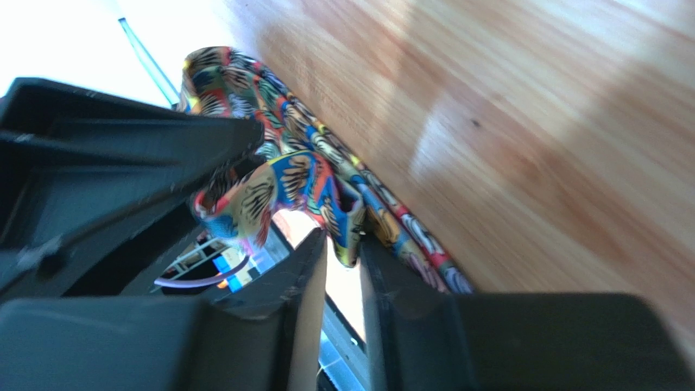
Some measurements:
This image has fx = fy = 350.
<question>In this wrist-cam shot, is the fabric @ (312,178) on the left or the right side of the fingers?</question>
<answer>left</answer>
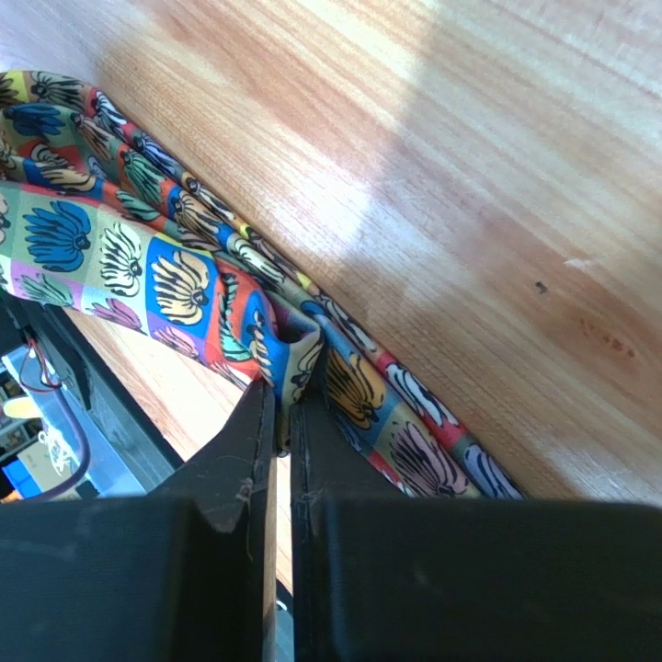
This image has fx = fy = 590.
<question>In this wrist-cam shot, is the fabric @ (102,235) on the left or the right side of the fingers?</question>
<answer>left</answer>
